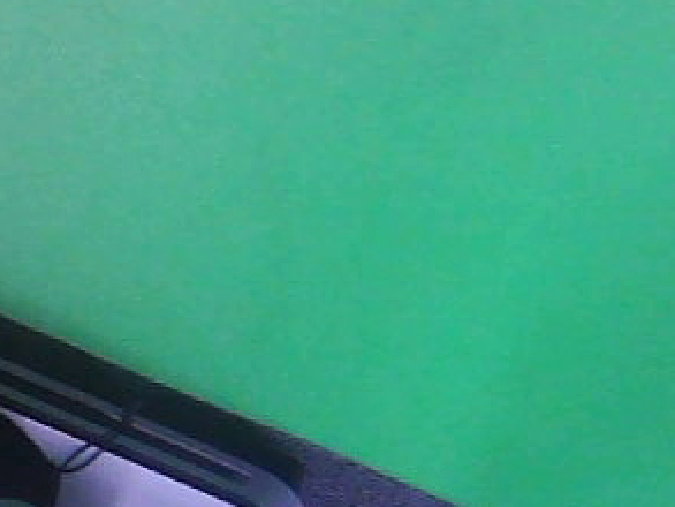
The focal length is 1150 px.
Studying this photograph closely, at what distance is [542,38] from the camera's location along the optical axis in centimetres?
32.2

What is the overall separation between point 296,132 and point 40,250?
0.263ft

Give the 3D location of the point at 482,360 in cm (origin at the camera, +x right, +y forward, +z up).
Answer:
(4.1, 32.1, -3.0)

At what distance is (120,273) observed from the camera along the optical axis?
331 millimetres

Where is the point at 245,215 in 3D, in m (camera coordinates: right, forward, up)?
(-0.026, 0.328, 0.011)

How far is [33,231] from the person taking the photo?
1.093ft

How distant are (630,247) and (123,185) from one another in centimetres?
14.4

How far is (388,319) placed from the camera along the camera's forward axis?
324mm

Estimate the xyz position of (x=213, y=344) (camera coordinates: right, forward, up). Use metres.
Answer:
(-0.035, 0.329, -0.026)

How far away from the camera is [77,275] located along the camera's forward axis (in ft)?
1.09

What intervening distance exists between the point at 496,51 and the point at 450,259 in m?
0.06

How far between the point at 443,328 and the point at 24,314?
12.0cm

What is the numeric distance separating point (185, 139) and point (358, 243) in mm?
57

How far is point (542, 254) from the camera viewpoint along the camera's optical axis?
320 mm

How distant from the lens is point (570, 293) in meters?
0.32

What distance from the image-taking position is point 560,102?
12.64 inches

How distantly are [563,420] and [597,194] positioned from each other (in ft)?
0.21

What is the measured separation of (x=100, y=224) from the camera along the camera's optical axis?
0.33 m
